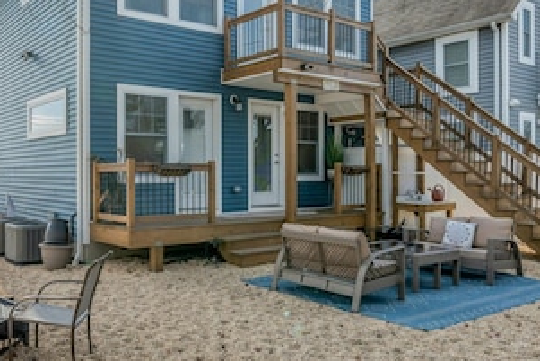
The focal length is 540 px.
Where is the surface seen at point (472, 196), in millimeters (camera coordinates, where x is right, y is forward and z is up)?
(3524, 10565, -285)

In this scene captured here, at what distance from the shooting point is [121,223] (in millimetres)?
8037

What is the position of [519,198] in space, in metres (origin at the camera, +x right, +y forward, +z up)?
(4.35, 10.74, -0.32)

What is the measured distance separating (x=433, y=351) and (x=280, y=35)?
218 inches

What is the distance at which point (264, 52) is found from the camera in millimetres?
9300

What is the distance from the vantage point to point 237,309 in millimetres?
6121

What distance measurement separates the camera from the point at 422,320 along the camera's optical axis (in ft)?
19.8

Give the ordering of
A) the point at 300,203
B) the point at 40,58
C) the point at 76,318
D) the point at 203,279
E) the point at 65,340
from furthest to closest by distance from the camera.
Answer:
the point at 300,203, the point at 40,58, the point at 203,279, the point at 65,340, the point at 76,318

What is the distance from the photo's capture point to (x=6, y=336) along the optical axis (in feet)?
12.9

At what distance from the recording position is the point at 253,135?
10.7 meters

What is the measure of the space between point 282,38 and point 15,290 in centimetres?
562

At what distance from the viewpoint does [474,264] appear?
325 inches

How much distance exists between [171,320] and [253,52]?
5.84m

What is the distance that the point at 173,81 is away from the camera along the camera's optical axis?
9.32 meters

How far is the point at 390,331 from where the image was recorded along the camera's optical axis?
18.4 ft

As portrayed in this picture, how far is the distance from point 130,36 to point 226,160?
9.48 ft

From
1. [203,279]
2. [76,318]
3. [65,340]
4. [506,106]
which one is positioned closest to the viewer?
[76,318]

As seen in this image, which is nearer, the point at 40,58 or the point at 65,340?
the point at 65,340

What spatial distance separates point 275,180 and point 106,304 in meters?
5.65

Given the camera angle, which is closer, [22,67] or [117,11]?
[117,11]

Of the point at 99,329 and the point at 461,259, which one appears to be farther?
the point at 461,259

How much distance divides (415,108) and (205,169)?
18.4ft

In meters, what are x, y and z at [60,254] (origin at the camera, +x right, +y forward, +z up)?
(-3.32, 8.03, -1.17)
